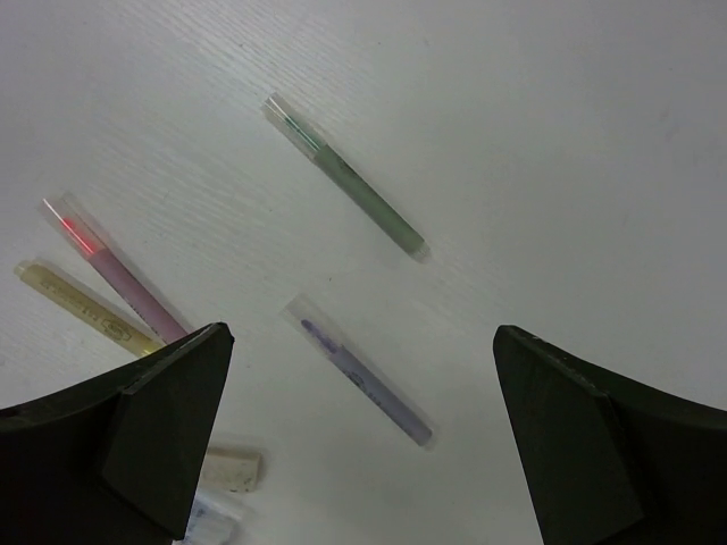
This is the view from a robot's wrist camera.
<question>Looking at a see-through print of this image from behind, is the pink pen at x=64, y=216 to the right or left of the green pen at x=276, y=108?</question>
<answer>right</answer>
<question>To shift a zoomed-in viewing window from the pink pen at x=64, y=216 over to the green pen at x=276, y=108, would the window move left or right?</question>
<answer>right</answer>
